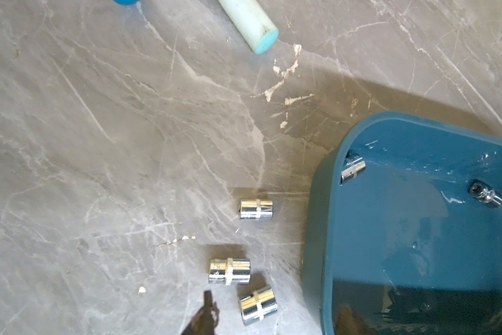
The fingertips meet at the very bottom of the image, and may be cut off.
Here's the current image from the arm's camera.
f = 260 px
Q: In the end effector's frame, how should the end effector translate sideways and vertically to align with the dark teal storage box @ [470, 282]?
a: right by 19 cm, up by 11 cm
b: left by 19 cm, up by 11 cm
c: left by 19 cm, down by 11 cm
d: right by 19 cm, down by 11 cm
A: d
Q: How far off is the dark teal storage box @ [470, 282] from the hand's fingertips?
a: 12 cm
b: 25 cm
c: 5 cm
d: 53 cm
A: b
